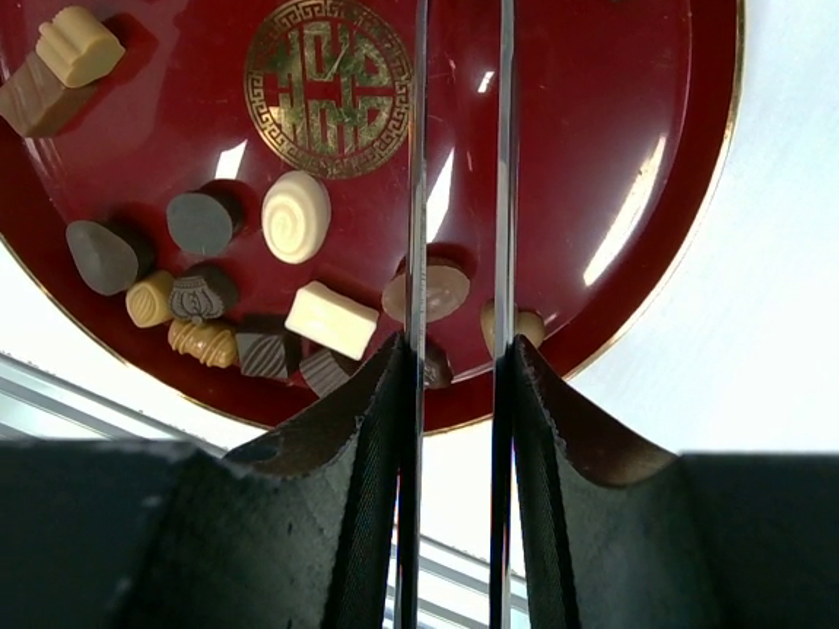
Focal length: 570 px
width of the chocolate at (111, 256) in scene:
2.9cm
